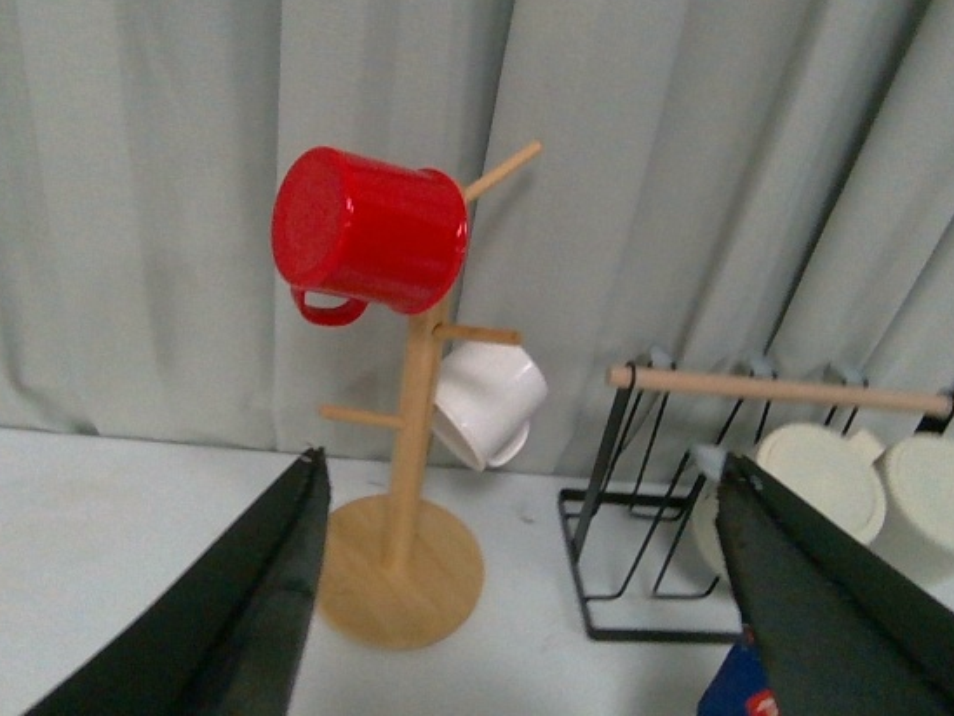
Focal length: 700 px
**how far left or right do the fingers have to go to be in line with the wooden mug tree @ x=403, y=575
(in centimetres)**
3.9 centimetres left or so.

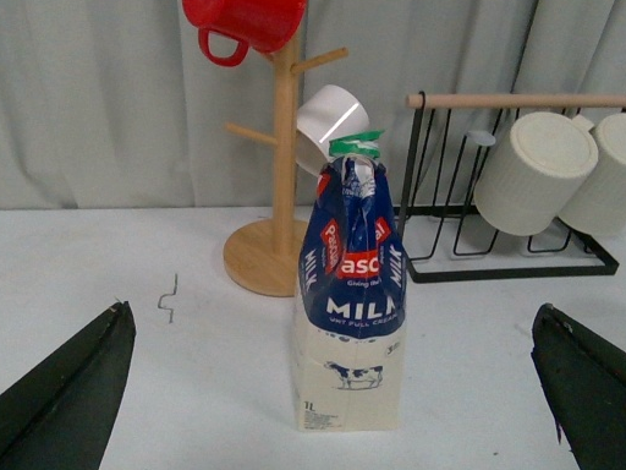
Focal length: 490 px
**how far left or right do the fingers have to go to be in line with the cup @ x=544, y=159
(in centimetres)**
21.5 centimetres right or so.

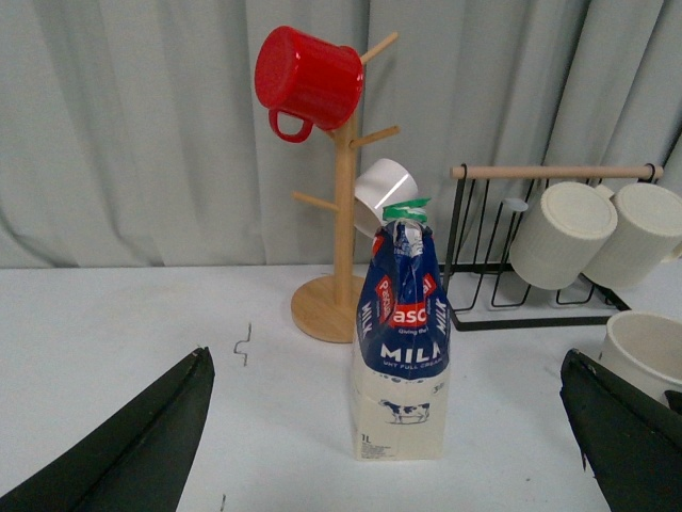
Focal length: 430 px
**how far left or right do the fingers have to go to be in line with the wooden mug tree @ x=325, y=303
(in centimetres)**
2.7 centimetres left or so.

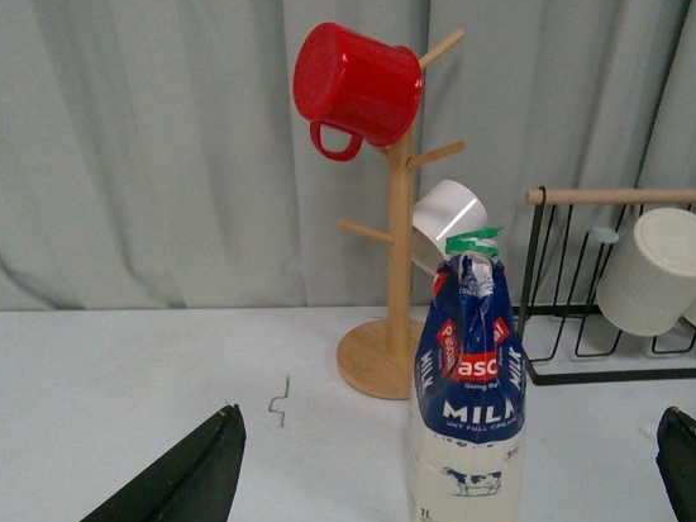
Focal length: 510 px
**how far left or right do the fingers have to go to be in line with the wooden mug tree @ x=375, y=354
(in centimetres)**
3.0 centimetres left or so.

